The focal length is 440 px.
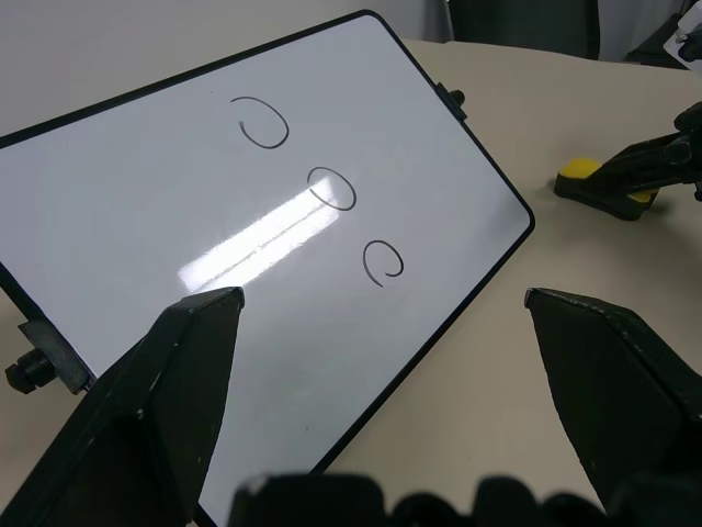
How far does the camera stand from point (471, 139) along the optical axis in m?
0.318

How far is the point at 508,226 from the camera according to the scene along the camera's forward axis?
303 mm

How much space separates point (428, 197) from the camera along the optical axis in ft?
0.911

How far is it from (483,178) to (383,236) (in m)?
0.106

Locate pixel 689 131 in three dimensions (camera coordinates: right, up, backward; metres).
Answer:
(0.215, 0.086, -0.270)

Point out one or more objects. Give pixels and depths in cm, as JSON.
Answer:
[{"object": "eraser", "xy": [580, 175], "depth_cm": 33.8}]

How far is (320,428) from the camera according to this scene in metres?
0.201

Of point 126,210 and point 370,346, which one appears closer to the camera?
point 126,210

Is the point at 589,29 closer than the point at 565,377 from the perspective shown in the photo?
No

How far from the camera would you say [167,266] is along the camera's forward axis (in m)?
0.194

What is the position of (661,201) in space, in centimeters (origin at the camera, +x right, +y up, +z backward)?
(25.2, 5.3, -34.6)

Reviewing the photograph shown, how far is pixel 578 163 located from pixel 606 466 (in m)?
0.330

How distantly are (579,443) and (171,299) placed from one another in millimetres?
165

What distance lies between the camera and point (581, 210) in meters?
0.338

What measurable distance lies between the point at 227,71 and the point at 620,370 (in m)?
0.241

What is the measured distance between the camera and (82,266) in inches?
7.08

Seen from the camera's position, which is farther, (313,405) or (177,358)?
(313,405)

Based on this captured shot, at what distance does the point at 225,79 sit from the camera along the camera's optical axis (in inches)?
9.41
